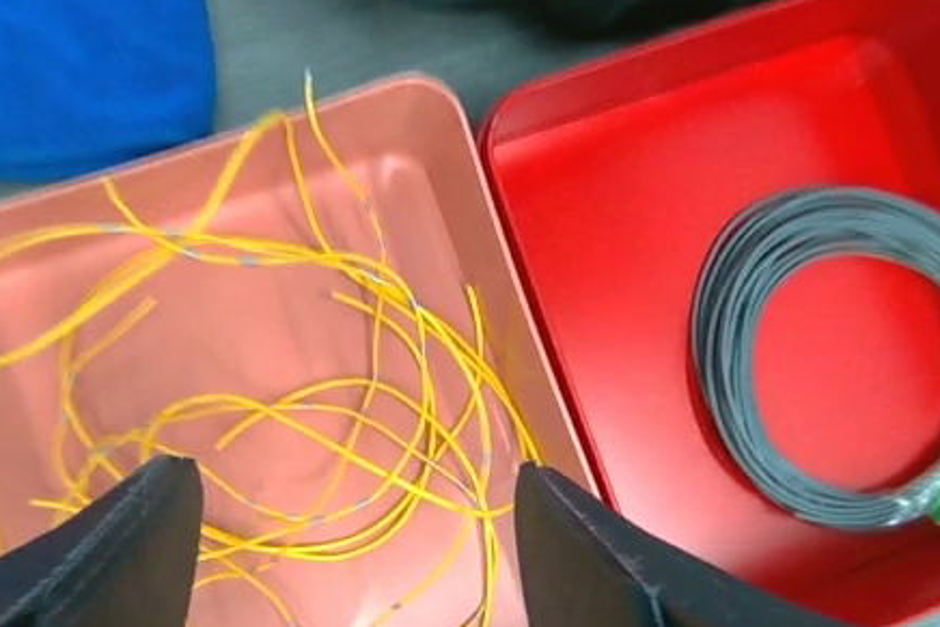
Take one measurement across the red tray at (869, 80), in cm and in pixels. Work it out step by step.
Actual span ~ 18.5 cm
Opposite edges: (739, 15), (936, 606)
Span in the image = sqrt((936 - 739)**2 + (606 - 15)**2) = 623 px
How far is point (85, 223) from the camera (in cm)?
25.6
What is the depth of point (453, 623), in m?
0.284
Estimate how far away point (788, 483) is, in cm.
28.6
